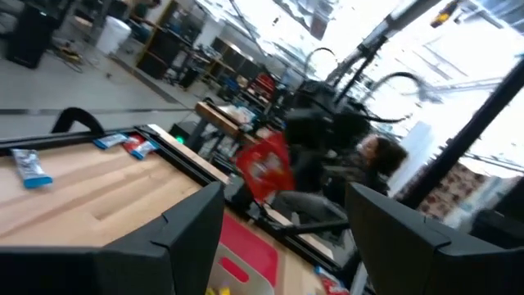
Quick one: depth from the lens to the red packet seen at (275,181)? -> Around 0.340 m
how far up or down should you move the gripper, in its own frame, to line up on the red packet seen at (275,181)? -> 0.099 m down
